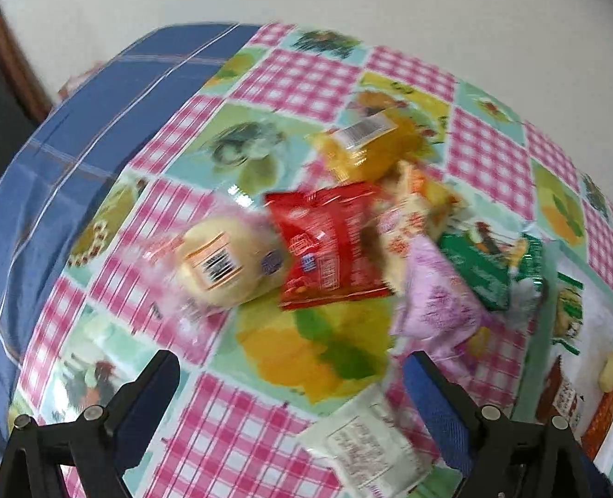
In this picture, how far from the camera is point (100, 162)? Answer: Looks like 24.0 cm.
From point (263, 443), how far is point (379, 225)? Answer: About 16.1 cm, straight-line.
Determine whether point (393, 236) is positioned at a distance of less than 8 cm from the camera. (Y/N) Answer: N
